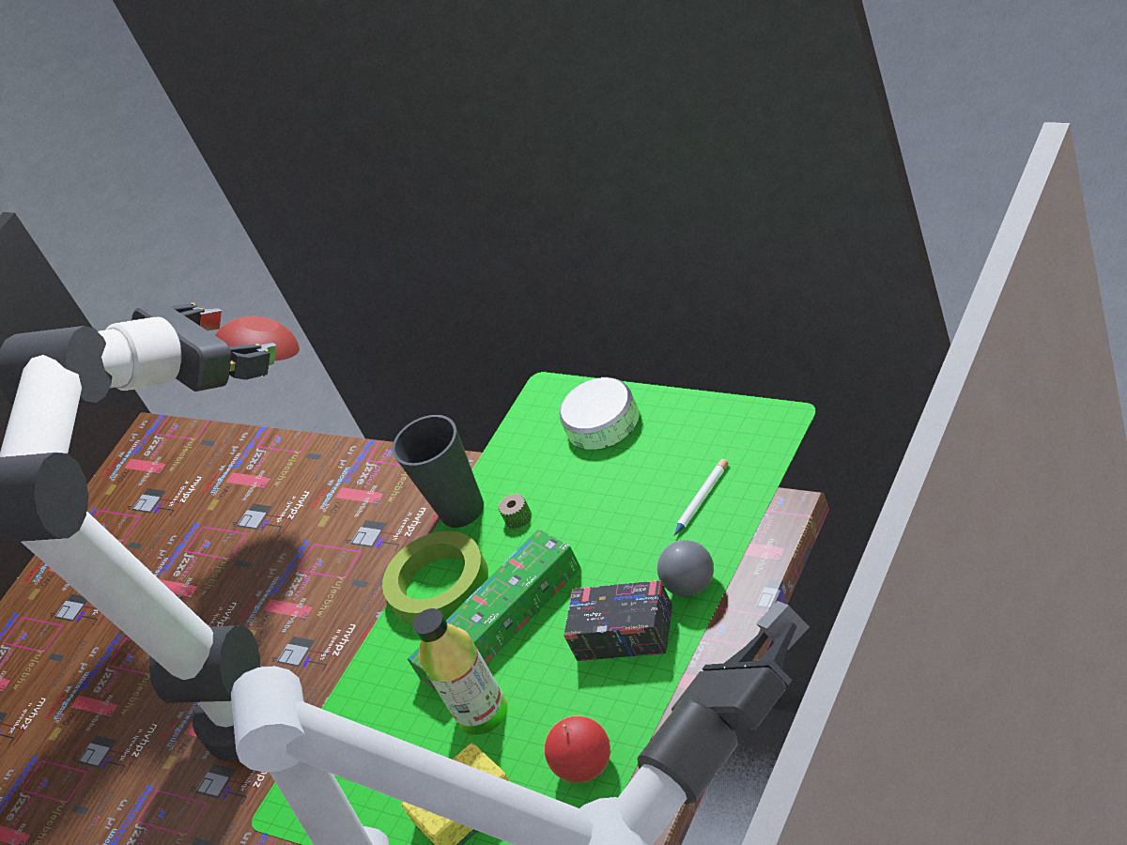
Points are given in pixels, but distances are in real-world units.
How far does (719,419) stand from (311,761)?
0.720 metres

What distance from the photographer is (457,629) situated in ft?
5.762

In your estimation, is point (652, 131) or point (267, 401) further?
point (267, 401)

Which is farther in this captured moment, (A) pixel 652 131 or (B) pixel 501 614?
(A) pixel 652 131

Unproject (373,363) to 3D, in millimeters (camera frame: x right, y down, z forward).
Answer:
(-273, -84, 2652)

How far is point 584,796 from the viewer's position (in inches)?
67.58

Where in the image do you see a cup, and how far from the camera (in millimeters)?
(439, 468), 1953 millimeters

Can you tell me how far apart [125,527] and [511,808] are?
94.5cm

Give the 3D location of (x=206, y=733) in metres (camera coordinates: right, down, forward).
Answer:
(-0.364, 0.317, 1.884)

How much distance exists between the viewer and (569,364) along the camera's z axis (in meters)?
2.454

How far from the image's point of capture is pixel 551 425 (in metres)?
2.092

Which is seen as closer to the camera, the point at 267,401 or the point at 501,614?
the point at 501,614

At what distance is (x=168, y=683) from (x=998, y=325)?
3.047ft

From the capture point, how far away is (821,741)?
1.103m

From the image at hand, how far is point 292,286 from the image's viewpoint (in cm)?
259.3

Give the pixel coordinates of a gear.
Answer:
(515, 511)

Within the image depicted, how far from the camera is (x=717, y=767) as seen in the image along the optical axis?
1461 mm

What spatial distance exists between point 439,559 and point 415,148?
549 mm

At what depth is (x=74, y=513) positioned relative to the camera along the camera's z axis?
5.295ft
